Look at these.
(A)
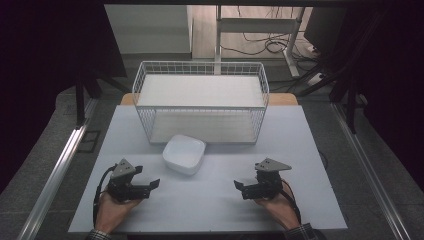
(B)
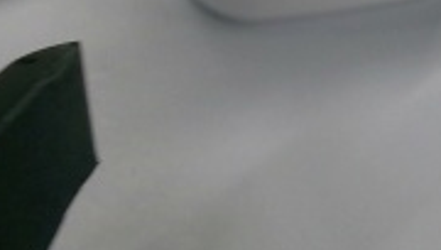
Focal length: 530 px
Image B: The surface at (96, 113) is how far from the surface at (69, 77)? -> 6.9 cm
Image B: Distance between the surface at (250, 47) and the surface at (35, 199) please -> 11.0 cm
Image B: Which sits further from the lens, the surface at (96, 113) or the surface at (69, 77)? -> the surface at (96, 113)
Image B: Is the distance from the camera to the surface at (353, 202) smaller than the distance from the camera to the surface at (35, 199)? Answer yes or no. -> no
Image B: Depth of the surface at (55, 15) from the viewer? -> 18.1 cm
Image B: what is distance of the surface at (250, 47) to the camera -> 18.1 cm
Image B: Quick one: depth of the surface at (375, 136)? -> 16.6 cm
